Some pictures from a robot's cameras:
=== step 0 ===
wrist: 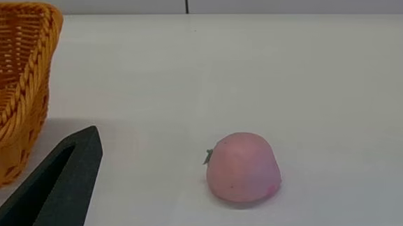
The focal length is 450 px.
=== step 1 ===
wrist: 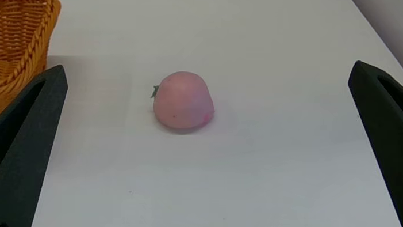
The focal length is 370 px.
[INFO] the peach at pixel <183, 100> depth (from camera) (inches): 13.9
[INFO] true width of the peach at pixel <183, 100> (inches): 2.3
